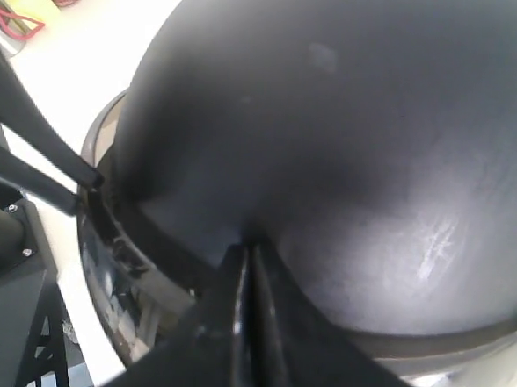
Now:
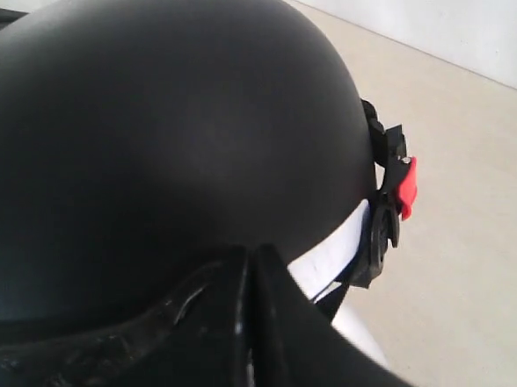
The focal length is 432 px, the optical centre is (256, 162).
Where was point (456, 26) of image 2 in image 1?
out of view
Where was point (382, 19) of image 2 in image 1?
out of view
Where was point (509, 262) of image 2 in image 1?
out of view
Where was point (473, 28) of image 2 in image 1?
out of view
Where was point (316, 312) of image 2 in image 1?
on the gripper
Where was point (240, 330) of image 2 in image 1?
on the gripper
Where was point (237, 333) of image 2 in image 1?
on the gripper
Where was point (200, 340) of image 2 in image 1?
on the gripper
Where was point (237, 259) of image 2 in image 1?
on the gripper
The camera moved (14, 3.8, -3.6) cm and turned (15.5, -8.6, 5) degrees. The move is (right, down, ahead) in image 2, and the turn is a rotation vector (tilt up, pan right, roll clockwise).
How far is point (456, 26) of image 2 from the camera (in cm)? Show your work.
Match in image 1: out of view, so can't triangulate
Depth by eye ~ 59.1 cm
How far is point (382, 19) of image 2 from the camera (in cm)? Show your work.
Match in image 1: out of view, so can't triangulate
Depth by eye ~ 74.2 cm
